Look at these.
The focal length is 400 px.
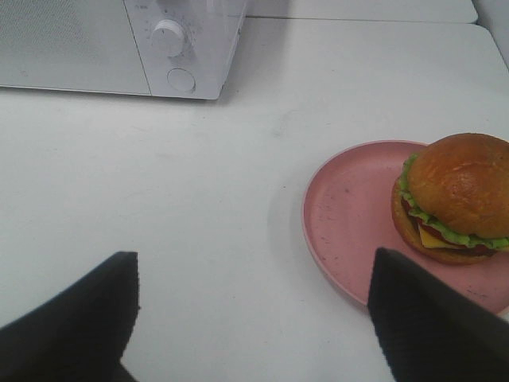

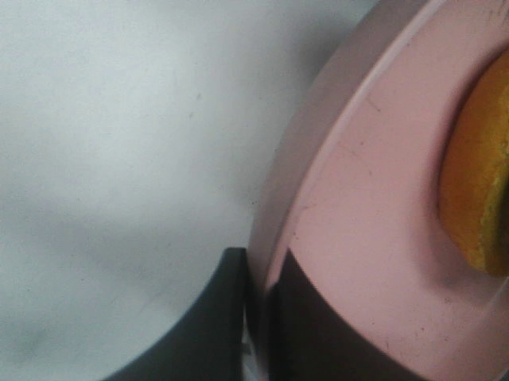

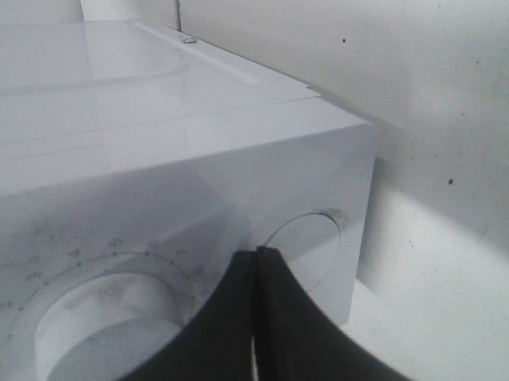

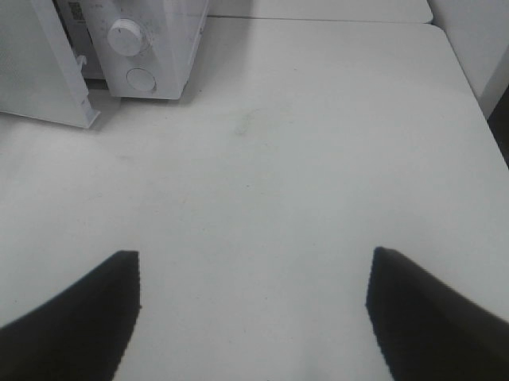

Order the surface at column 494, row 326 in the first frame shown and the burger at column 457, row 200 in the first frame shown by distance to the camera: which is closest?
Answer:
The surface at column 494, row 326 in the first frame shown.
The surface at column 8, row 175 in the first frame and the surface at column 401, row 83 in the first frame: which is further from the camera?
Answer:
The surface at column 401, row 83 in the first frame.
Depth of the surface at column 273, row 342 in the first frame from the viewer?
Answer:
Approx. 34.1cm.
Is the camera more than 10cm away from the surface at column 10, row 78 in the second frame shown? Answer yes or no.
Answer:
Yes.
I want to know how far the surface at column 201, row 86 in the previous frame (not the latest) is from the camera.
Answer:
Approx. 15.8cm.
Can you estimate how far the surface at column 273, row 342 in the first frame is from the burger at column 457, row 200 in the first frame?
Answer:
Approx. 19.1cm.
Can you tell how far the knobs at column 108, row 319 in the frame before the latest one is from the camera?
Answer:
Approx. 9.3cm.
